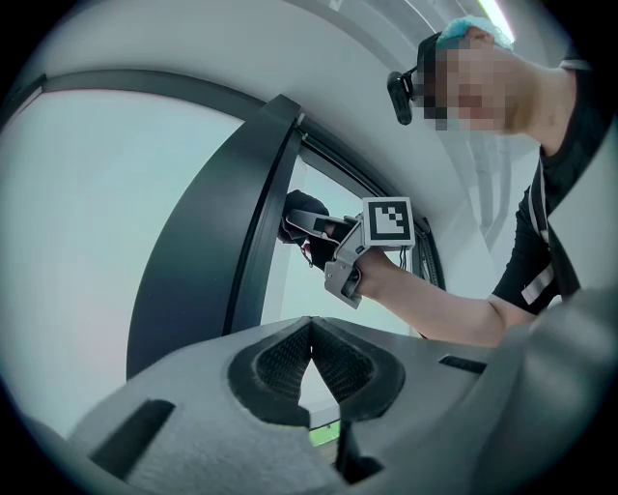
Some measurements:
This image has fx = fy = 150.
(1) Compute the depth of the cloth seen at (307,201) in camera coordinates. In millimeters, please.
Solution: 244
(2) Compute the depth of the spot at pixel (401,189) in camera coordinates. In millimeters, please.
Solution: 568
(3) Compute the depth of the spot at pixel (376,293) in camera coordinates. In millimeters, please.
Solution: 190
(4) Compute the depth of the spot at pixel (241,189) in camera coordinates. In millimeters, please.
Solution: 157
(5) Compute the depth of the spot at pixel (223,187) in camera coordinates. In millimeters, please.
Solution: 144
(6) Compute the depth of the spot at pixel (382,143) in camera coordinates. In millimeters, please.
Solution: 415
